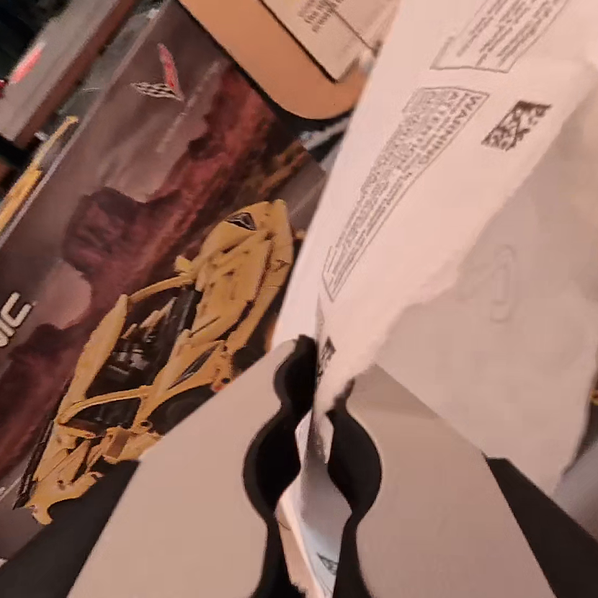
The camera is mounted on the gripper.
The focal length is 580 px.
(1) Is pixel (x=264, y=112) more in the foreground than pixel (x=520, y=168)?
Solution: No
(2) distance camera pixel (x=514, y=295)
Tell me briefly.
Solution: The camera is 5.9 inches from pixel (x=514, y=295).
(3) Depth estimate for pixel (x=323, y=500), please. Tell me briefly.
Solution: I'd say 4.9 inches.
